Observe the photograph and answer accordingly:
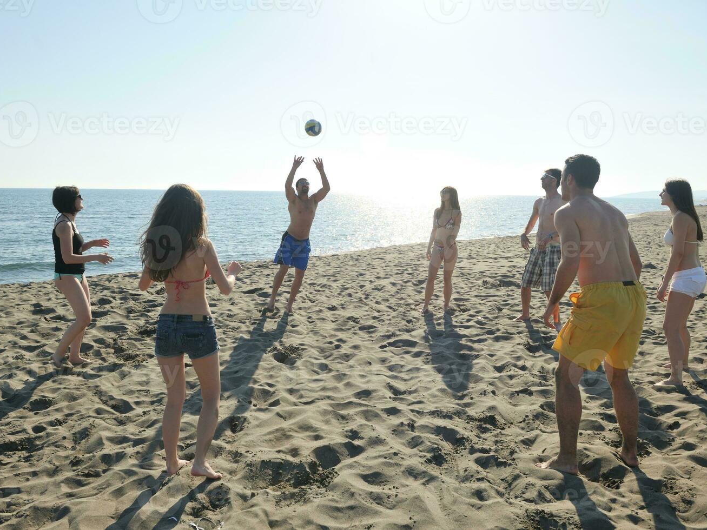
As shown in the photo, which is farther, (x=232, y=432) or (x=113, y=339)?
(x=113, y=339)

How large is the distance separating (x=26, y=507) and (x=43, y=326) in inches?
157

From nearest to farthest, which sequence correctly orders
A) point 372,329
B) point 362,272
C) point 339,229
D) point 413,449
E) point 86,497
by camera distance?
1. point 86,497
2. point 413,449
3. point 372,329
4. point 362,272
5. point 339,229

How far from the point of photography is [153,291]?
7.75 meters

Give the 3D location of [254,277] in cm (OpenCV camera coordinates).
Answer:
(-221, 29, 963)

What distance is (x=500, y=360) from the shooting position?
194 inches

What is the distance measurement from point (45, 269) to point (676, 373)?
19153 millimetres

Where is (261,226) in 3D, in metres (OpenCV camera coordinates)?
(-8.31, -3.40, 38.86)

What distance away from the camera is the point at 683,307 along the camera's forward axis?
4.16m

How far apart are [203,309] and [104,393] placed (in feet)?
7.15

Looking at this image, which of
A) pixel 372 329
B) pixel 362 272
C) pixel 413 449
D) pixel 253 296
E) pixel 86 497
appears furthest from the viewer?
pixel 362 272

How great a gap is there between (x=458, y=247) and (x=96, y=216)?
147 ft

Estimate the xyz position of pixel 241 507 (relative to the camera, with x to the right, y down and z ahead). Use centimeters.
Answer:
(-66, 142, 255)

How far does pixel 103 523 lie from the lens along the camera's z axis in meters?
2.41

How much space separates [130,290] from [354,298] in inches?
158

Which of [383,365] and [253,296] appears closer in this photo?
[383,365]

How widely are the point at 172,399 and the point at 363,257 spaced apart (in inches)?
440

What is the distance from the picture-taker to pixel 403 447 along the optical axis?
3193mm

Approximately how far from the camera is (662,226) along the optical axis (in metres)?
24.0

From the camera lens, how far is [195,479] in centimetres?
276

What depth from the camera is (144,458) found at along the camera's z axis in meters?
3.04

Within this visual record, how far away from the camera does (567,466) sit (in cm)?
286

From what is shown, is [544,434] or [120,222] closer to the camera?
[544,434]
